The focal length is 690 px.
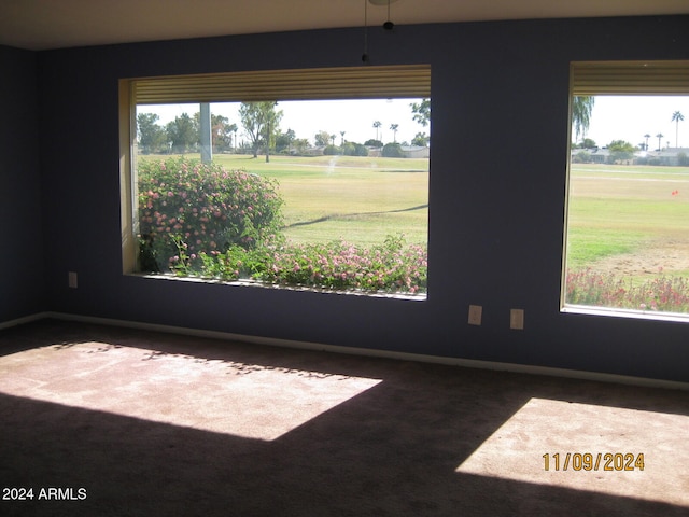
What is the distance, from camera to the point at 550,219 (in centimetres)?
442

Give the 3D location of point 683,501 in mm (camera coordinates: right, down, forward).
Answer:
(1380, 989, 2822)

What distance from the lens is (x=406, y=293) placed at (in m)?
4.94

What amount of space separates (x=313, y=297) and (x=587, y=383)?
1.95 m

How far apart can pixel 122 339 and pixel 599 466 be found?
3.58 m

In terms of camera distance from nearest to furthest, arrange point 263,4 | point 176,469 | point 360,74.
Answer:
point 176,469, point 263,4, point 360,74

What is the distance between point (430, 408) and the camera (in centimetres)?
386

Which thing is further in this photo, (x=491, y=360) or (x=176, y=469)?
(x=491, y=360)

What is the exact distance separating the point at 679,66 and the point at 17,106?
16.2 feet

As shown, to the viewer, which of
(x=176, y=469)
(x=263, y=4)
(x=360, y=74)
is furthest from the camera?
(x=360, y=74)

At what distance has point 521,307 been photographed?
453cm

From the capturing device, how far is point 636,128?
432 centimetres

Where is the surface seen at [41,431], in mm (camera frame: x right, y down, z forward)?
(-1526, 870, 3488)

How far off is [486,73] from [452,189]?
2.52 ft

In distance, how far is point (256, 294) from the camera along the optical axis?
5.22 meters

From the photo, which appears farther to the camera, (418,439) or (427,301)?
(427,301)

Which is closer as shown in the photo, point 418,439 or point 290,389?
point 418,439

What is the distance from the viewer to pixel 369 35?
4676 millimetres

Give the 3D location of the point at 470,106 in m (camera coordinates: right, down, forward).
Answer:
(0.83, -1.00, 4.54)

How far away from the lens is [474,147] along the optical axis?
4551 millimetres

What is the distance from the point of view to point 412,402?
396 centimetres

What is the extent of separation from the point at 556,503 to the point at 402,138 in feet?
9.23

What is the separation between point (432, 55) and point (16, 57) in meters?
3.42
